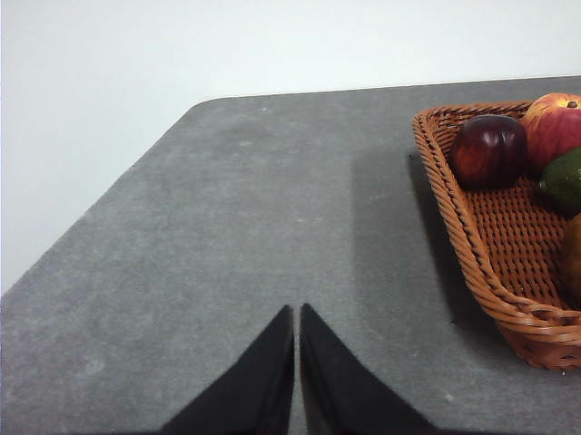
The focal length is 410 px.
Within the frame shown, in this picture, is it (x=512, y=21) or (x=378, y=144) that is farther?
(x=512, y=21)

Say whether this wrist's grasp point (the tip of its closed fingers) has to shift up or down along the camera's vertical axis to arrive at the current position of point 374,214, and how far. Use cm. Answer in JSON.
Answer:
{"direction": "up", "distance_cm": 3.3}

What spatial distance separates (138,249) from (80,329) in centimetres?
9.2

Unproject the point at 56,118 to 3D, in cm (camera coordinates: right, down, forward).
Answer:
(-44.9, -18.7, 77.4)

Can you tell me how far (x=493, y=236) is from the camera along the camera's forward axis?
31.6 cm

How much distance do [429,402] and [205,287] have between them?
0.17 metres

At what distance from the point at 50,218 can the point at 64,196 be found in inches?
2.52

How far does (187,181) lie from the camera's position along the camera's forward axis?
1.543 feet

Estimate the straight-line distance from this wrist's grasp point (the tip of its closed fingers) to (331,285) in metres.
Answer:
0.18

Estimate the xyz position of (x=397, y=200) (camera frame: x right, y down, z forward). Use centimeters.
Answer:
(9.5, -1.7, 39.2)

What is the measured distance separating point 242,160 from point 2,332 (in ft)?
0.98

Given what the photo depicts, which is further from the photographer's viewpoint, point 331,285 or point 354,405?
point 331,285

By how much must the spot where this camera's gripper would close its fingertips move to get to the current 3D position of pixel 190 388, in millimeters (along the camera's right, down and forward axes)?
(-63, 70, 117)

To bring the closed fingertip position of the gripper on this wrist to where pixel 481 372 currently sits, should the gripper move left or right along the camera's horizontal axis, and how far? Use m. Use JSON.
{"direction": "right", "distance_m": 0.102}

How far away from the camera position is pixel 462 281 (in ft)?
0.96

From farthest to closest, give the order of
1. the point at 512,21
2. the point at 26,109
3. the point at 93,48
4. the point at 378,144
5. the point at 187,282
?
the point at 26,109 → the point at 93,48 → the point at 512,21 → the point at 378,144 → the point at 187,282

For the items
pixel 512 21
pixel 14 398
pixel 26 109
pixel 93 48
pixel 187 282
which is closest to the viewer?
pixel 14 398

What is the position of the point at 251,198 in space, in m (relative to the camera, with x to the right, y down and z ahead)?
(-0.048, -0.020, 0.423)

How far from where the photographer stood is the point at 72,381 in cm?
25.2

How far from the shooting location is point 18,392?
0.25 metres

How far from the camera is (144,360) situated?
0.26 metres

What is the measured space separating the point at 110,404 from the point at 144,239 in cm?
16.9

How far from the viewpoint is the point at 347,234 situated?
354mm

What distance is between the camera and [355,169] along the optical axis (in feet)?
1.49

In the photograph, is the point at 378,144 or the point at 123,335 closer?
the point at 123,335

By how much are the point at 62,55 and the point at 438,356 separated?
78.0 centimetres

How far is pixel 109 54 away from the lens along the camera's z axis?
71.7cm
